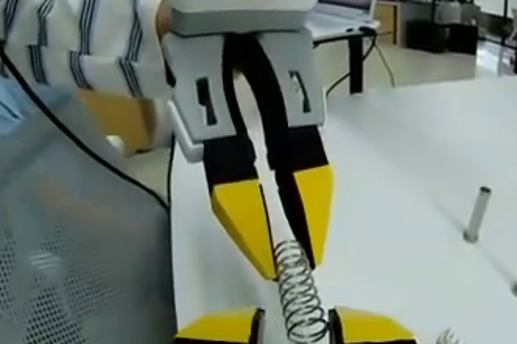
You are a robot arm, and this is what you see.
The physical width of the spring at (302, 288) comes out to 1.7 centimeters.
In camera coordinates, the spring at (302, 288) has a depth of 13.2 centimeters.
